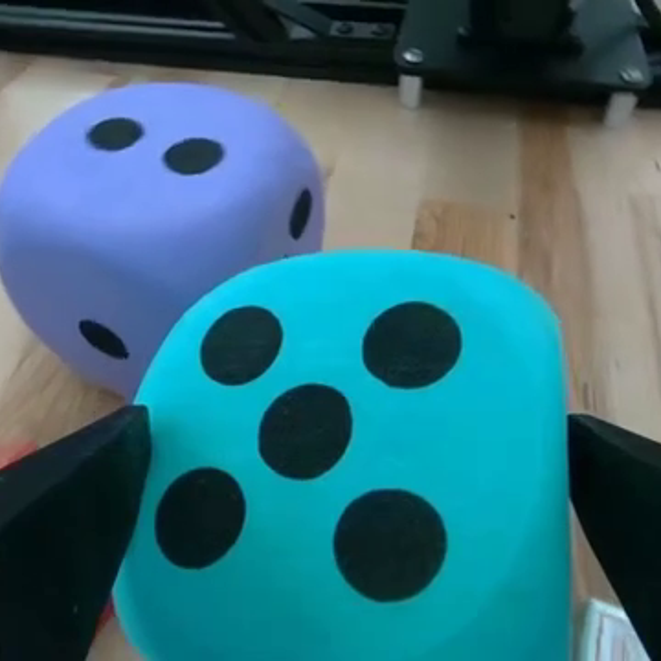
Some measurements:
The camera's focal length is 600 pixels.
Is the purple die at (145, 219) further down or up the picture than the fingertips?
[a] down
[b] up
b
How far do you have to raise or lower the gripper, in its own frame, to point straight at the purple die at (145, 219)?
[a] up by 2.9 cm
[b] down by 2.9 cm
a
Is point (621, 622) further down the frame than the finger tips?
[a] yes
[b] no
a
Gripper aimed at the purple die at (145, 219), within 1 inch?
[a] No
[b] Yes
a
